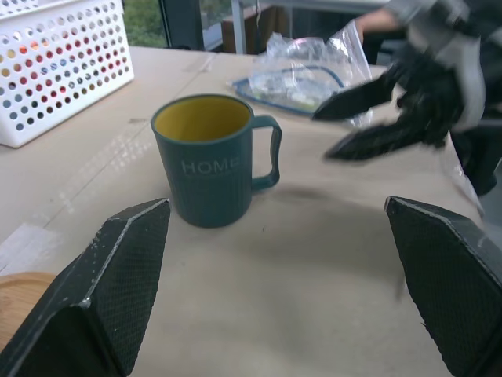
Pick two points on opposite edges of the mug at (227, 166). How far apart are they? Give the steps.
Actual size ~ 10.9 cm
Edge pixels: (206, 94), (242, 216)
Size in pixels = sqrt((242 - 206)**2 + (216 - 94)**2) = 127 px
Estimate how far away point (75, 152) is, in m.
0.367
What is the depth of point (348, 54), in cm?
47.2
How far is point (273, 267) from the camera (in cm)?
22.9
